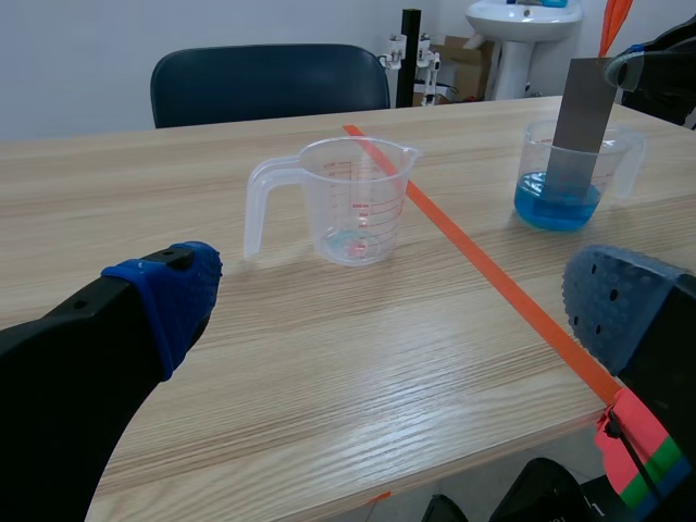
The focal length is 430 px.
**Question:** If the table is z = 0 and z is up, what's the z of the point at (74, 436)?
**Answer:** roughly 6.0 inches

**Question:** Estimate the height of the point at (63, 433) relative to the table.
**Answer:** roughly 6.1 inches

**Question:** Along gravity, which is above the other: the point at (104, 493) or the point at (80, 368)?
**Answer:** the point at (80, 368)

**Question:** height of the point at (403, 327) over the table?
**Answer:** roughly 0.0 inches

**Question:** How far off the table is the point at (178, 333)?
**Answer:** roughly 5.7 inches

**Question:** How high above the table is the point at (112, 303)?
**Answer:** roughly 6.5 inches

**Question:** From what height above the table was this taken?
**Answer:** roughly 8.5 inches

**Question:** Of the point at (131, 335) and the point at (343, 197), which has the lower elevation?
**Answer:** the point at (343, 197)

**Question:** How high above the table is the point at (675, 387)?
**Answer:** roughly 6.0 inches

